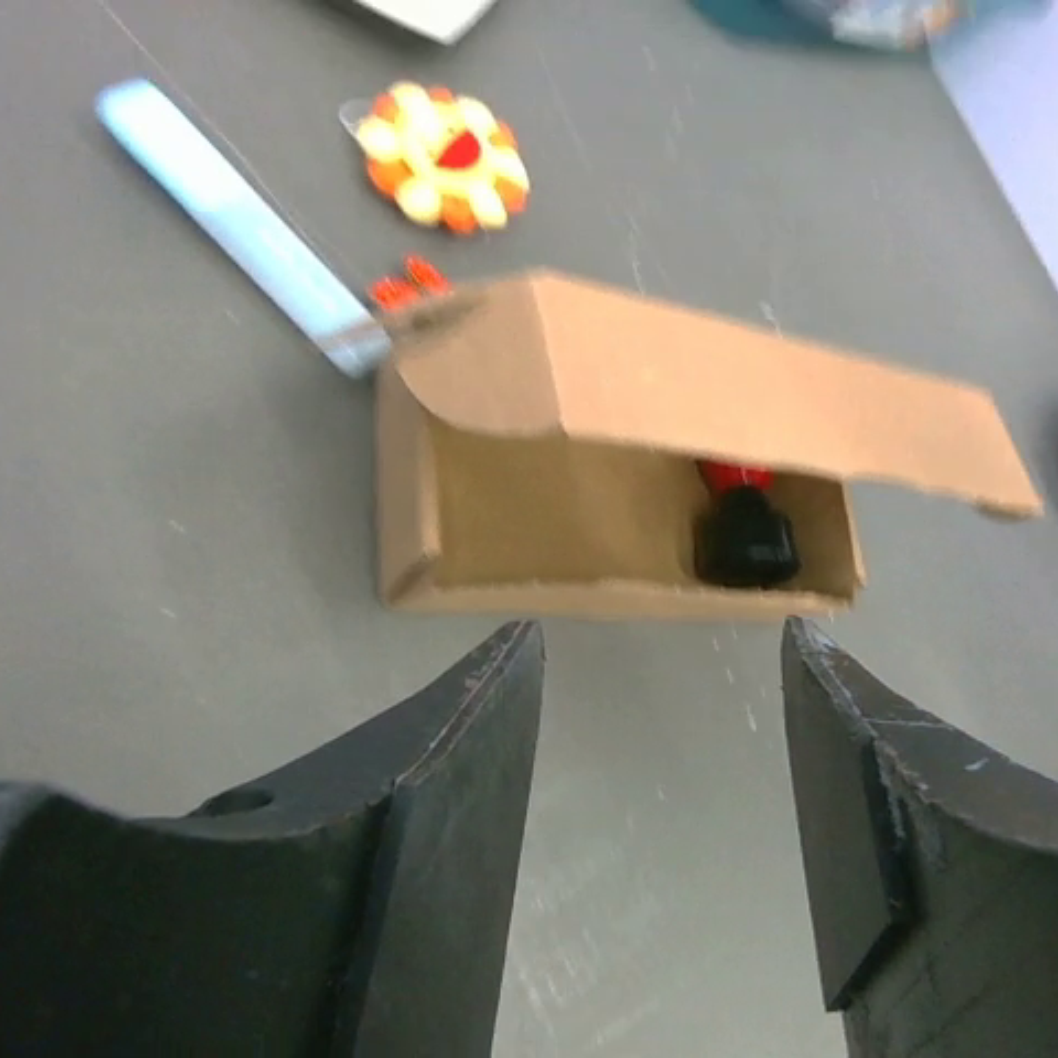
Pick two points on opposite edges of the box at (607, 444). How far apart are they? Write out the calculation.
Real size ~ 22.0 cm
Edges: (378, 439), (1017, 455)
Size in the image = sqrt((1017 - 378)**2 + (455 - 439)**2) = 639 px
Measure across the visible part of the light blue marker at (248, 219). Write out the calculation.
Real size ~ 2.3 cm
Edges: (220, 247), (266, 202)
Size in the image = sqrt((266 - 220)**2 + (247 - 202)**2) = 64 px
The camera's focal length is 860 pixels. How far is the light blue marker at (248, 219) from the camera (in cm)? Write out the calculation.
Distance = focal length * real size / size in the image = 860 * 2.3 / 64 = 30.9 cm
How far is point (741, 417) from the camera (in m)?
0.218
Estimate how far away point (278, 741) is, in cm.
26.0
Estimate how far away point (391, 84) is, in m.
0.372
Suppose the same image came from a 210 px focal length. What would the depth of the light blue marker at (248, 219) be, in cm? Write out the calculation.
Distance = focal length * real size / size in the image = 210 * 2.3 / 64 = 7.5 cm
